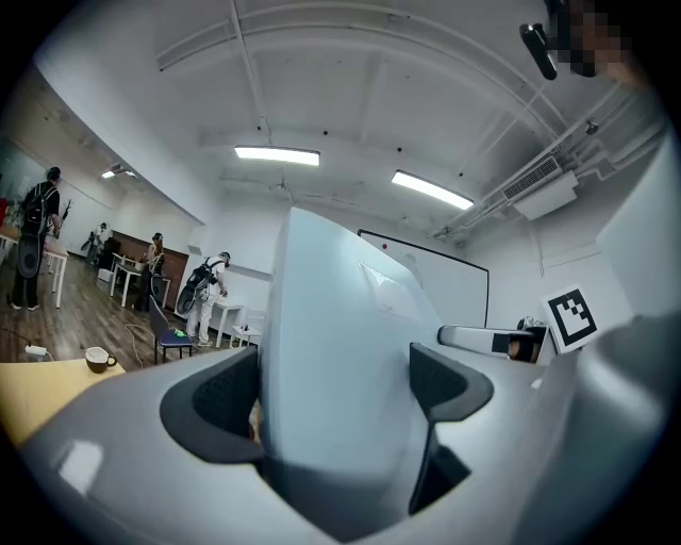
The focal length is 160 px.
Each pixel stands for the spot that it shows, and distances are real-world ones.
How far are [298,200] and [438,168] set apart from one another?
2782 mm

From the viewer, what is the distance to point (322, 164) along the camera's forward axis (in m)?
2.48

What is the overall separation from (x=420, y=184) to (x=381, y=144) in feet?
2.79

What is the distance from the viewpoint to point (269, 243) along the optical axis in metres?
3.16

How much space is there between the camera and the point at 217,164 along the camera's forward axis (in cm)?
253.7

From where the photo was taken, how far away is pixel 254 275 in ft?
10.16

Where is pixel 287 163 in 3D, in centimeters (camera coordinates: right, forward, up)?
(-92.1, 253.2, 193.7)

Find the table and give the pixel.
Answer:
[32, 394]

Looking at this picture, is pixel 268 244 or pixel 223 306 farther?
pixel 268 244

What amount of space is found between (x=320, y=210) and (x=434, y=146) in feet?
7.97

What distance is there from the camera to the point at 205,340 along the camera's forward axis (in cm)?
215.3

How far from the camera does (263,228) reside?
318.6 centimetres

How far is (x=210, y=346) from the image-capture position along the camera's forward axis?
2159 millimetres

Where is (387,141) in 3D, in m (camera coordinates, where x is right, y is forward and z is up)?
(0.700, 1.873, 1.839)

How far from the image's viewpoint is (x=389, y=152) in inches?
80.59

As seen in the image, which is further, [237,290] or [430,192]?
[237,290]

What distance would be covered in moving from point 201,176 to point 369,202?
3469 mm
